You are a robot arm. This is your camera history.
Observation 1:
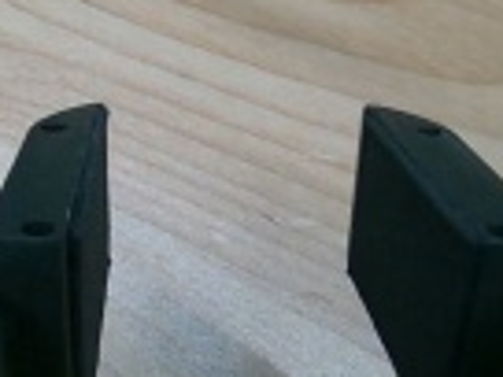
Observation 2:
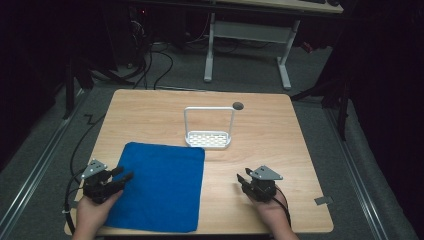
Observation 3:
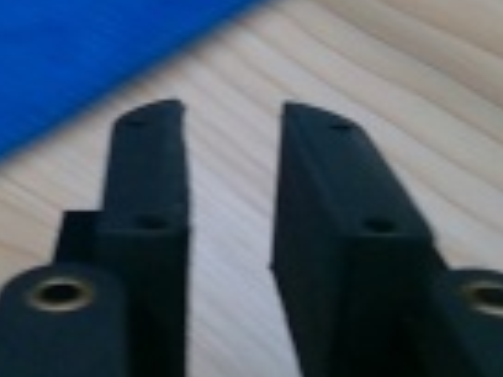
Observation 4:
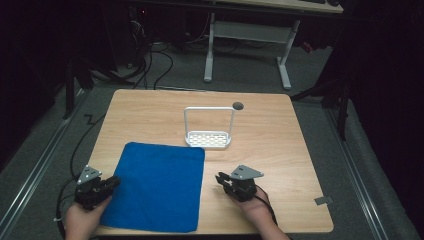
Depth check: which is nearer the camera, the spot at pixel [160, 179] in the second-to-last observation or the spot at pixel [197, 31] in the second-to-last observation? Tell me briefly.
The closer one is the spot at pixel [160, 179] in the second-to-last observation.

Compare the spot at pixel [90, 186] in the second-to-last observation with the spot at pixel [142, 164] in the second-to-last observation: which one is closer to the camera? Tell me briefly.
I'd say the spot at pixel [142, 164] in the second-to-last observation.

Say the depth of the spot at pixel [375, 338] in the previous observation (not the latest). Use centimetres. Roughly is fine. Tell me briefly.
Depth: 8 cm.

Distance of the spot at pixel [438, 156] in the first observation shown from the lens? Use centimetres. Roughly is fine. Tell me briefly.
About 9 cm from the camera.

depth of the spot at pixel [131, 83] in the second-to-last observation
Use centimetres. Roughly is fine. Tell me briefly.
Looks like 18 cm.

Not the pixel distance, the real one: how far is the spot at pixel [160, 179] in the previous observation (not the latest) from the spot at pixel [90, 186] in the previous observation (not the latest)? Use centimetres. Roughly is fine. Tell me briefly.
Around 8 cm.

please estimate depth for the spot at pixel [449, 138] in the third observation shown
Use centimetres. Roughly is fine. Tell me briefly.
Looks like 17 cm.

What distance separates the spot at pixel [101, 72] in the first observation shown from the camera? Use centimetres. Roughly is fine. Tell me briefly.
16 cm or so.

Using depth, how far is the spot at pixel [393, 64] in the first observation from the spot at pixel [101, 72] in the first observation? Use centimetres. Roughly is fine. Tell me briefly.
About 6 cm, straight-line.

